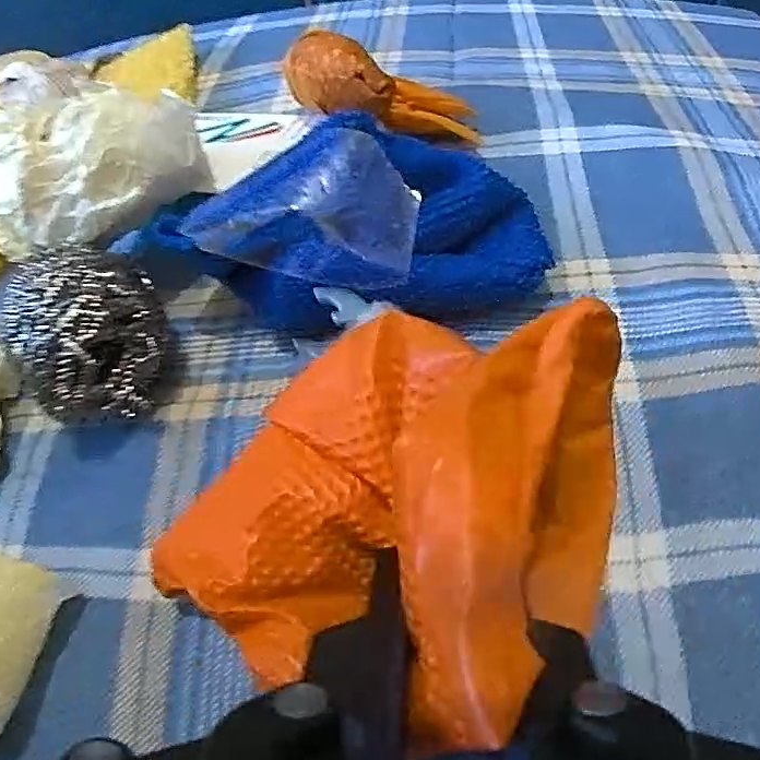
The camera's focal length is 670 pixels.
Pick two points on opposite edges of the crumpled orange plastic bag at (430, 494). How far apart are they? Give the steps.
Actual size ~ 7.1 cm
Endpoints: (293, 379), (592, 630)
Size in the image = sqrt((592 - 293)**2 + (630 - 379)**2) = 390 px
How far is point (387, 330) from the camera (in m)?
0.123
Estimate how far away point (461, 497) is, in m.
0.093
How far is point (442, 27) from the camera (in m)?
0.299
